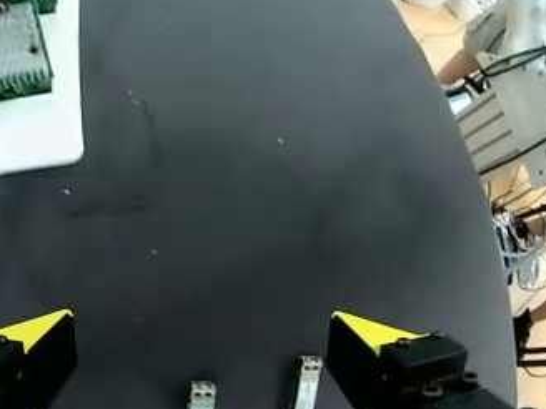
How much distance separates the camera from pixel (298, 42)?
12.0 in.
How much distance separates the camera from pixel (481, 313)?
11.6 in.
How much distance separates the camera from pixel (372, 49)?
13.5 in.
How much distance separates the camera from pixel (170, 145)?
9.0 in.
How much distance separates the camera from pixel (20, 188)?
7.1 in.
How much distance separates the camera from pixel (177, 19)?
10.4 in.
